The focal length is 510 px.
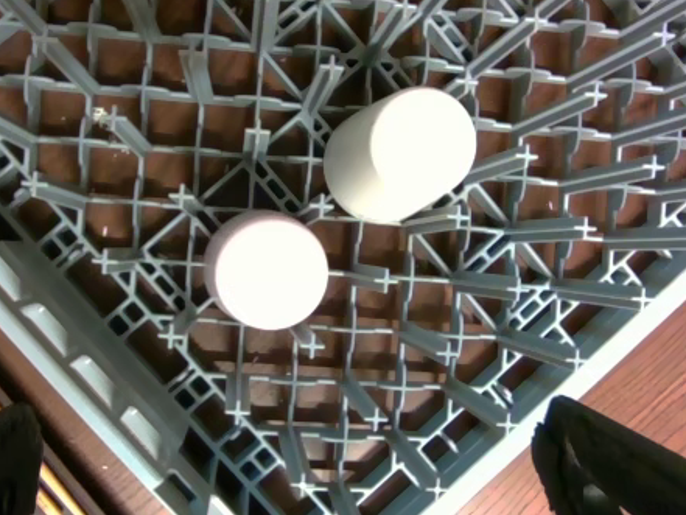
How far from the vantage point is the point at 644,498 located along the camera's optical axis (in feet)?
0.242

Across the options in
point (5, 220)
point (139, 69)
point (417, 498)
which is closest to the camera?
point (5, 220)

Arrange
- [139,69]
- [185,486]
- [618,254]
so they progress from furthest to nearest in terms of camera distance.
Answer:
[618,254] → [139,69] → [185,486]

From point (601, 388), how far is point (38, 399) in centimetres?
41.3

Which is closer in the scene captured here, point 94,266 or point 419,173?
point 419,173

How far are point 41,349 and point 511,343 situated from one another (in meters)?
0.298

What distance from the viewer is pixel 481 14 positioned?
0.357 m

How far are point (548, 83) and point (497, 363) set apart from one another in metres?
0.205

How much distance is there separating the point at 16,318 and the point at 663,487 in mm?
262

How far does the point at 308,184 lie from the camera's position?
0.345 meters

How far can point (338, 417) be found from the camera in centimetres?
36.1

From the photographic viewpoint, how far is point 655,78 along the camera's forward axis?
40.4 centimetres

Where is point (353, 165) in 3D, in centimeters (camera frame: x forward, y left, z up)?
(28.2, -0.5, 5.1)

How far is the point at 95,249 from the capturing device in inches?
12.59

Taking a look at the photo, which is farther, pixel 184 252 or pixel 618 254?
pixel 618 254

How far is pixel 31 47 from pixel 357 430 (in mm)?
348

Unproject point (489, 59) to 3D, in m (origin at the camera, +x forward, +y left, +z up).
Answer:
(0.354, -0.097, 0.133)

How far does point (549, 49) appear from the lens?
0.384 m

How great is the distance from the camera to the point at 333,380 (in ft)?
1.153

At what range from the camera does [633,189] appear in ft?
1.279

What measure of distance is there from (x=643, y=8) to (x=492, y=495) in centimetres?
37.6

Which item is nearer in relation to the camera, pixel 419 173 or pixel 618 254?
pixel 419 173

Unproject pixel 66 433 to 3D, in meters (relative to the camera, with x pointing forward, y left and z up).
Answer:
(0.329, 0.193, -0.123)
